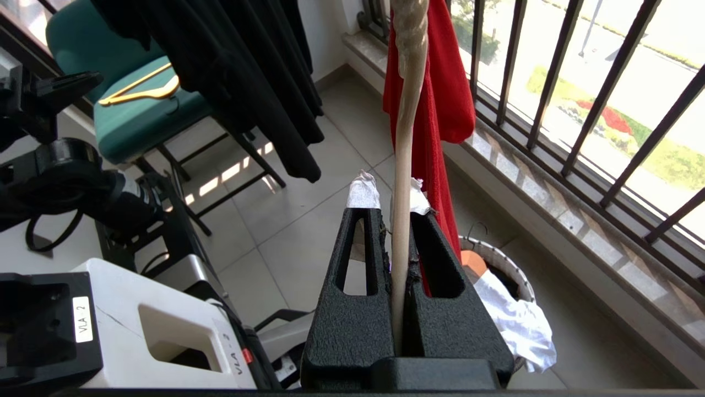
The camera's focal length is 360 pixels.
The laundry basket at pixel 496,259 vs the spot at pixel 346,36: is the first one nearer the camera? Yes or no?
Yes
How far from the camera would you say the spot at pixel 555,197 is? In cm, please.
About 107.3 centimetres
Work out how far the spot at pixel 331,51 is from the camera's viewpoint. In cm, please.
About 185.7 centimetres
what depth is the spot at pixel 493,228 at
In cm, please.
About 134.7 centimetres
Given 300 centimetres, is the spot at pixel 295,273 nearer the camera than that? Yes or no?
Yes
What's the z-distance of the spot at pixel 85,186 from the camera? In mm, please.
About 519 millimetres
